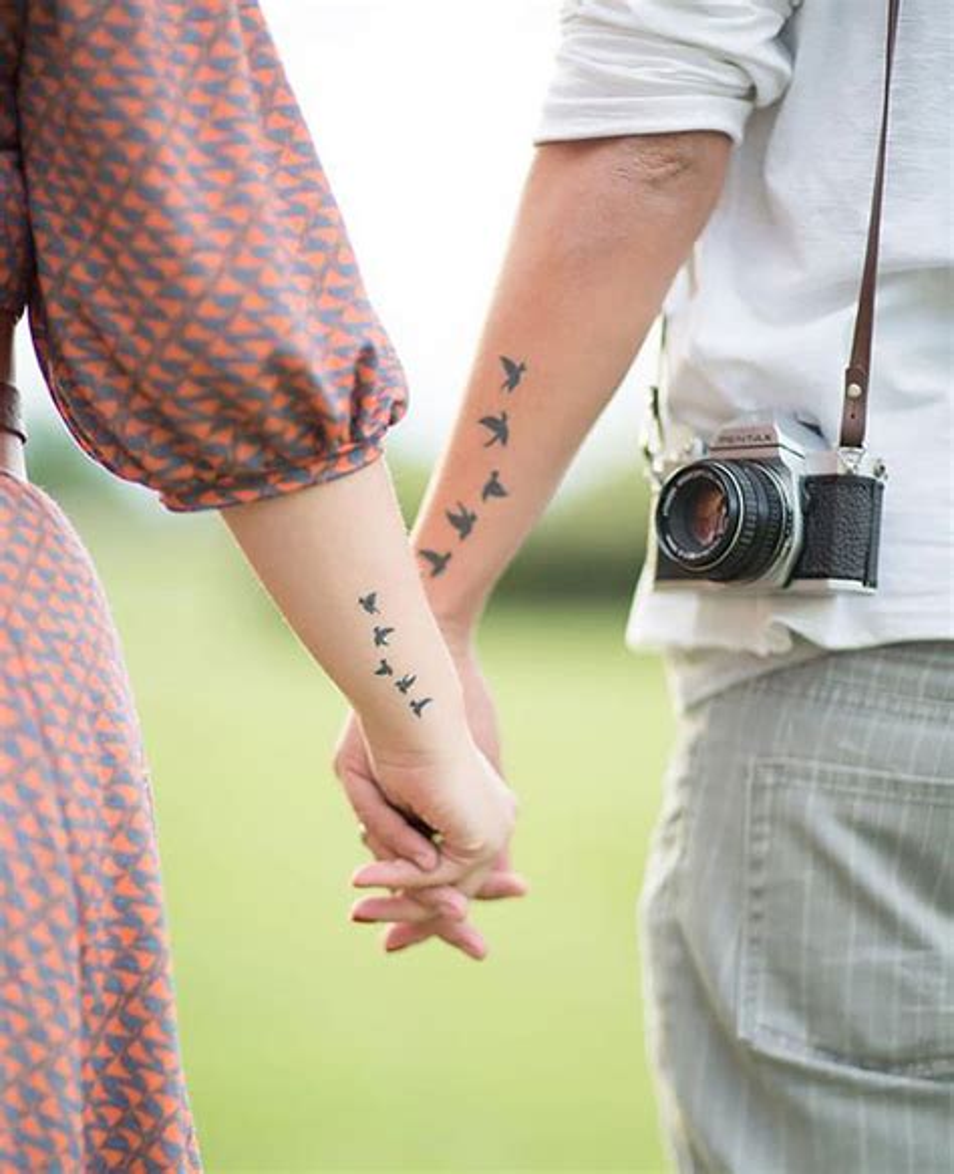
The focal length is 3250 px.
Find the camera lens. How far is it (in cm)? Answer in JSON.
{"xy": [723, 520], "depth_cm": 172.8}
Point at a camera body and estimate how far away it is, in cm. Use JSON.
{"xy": [767, 512], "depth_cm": 172.9}
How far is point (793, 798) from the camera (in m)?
1.729
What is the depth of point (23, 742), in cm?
143.9
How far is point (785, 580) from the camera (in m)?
1.746
